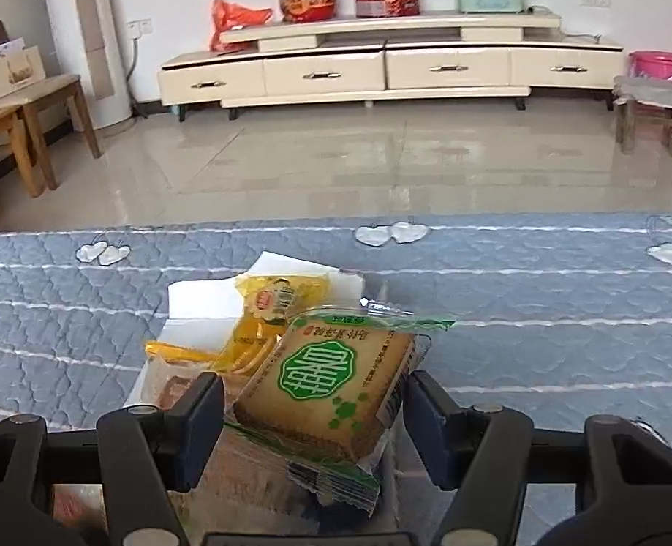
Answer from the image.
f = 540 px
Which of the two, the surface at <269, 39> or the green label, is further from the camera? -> The more distant is the surface at <269, 39>.
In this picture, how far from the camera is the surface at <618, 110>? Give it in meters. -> Close to 1.98 meters.
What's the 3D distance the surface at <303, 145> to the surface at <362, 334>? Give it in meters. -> I get 2.20 meters.
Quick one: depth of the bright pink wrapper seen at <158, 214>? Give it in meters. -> The camera can't see the bright pink wrapper from here.
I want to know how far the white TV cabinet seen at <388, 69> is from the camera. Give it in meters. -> Approximately 2.37 meters.
